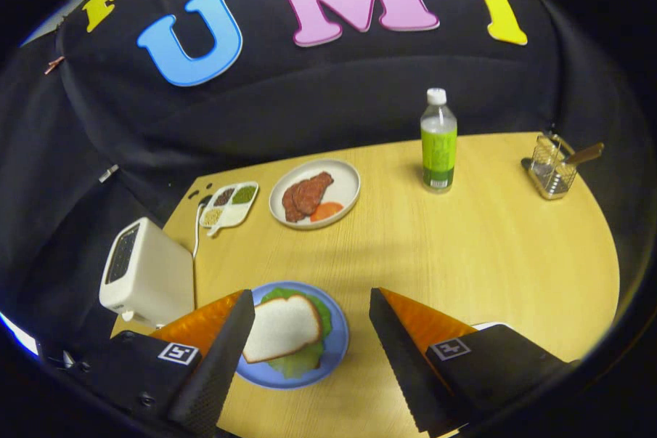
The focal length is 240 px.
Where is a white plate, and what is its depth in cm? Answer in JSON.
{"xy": [340, 192], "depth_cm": 51.0}
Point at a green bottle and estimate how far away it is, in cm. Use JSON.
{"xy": [438, 121], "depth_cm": 30.9}
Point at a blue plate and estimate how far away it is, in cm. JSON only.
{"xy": [257, 372], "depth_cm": 25.0}
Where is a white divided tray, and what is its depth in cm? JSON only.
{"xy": [234, 212], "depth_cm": 55.1}
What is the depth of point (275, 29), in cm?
40.8
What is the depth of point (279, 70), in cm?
50.0
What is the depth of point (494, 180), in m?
0.396
